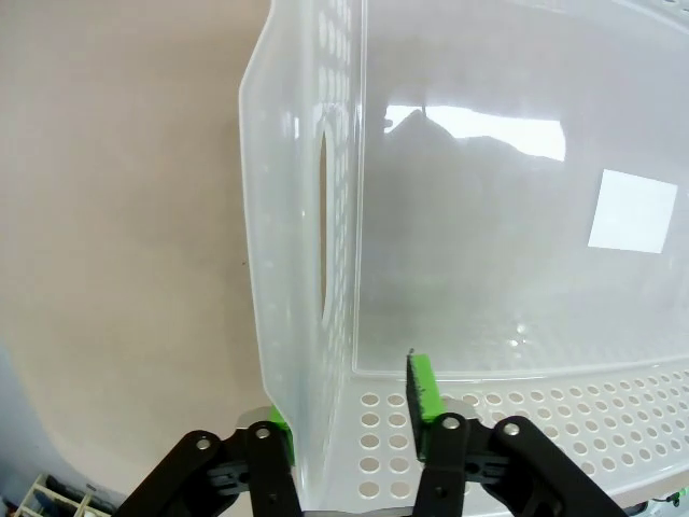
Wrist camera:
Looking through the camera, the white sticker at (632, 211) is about 13.7 centimeters away.
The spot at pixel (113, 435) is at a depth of 21.6 centimeters.
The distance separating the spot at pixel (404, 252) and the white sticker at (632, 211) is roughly 10.6 centimeters.
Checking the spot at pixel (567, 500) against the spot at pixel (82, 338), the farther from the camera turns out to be the spot at pixel (82, 338).
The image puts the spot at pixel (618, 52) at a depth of 11.1 centimeters.
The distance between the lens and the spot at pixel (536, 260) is 15.3 centimeters.
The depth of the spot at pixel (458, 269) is 15.9 centimeters.
